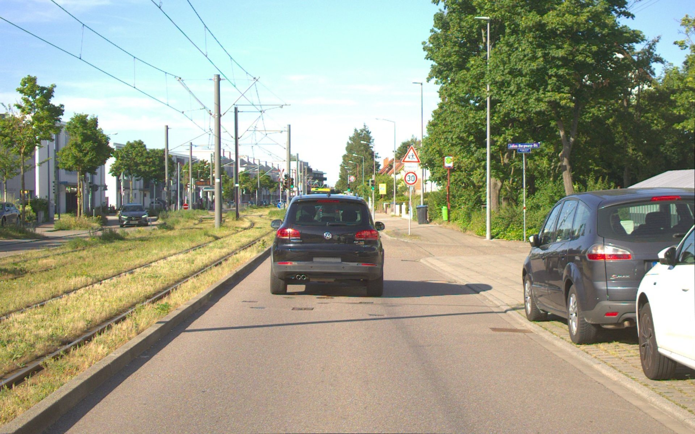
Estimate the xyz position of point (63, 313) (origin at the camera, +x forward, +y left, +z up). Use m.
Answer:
(16.08, 3.65, -1.30)

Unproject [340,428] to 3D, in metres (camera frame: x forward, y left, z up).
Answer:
(8.45, 0.03, -1.46)

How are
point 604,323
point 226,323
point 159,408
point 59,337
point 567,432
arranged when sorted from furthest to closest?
point 226,323 → point 59,337 → point 604,323 → point 159,408 → point 567,432

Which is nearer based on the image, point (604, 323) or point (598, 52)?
point (604, 323)

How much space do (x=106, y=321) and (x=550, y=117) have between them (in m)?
40.3

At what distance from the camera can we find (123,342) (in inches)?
506

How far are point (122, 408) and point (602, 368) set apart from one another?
4.80 m

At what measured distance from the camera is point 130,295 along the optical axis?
18971 mm

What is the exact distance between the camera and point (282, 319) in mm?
16036

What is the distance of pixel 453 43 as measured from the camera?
167ft

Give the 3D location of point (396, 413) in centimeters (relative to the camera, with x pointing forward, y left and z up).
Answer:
(920, -38, -148)

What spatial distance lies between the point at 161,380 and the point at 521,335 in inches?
211

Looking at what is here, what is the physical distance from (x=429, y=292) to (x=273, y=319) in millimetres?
5959

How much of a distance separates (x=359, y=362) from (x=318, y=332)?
255 cm

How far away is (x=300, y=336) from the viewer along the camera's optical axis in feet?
46.2

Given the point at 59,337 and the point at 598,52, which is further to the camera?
the point at 598,52

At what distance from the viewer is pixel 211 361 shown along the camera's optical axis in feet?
38.6

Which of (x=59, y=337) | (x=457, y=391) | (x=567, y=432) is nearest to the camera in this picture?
(x=567, y=432)

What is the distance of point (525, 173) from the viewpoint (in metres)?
55.5

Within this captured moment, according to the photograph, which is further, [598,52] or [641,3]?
[641,3]

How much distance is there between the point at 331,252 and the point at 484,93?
1241 inches

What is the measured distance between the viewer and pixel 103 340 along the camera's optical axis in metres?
13.9

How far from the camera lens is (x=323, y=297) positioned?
19.8 meters
